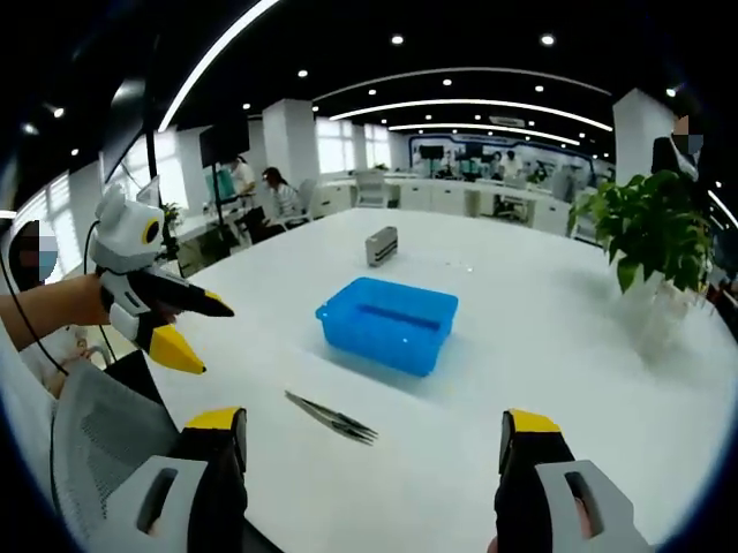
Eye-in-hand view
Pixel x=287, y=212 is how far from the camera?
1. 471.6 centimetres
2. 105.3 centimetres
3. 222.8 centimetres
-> 3
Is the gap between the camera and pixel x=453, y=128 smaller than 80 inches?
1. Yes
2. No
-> 2
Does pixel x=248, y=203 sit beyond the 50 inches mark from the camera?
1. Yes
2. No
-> 1
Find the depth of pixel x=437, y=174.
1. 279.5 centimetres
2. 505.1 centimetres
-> 2
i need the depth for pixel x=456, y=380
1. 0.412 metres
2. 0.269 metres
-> 2
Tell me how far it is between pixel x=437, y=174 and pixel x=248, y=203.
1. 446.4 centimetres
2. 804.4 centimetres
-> 1
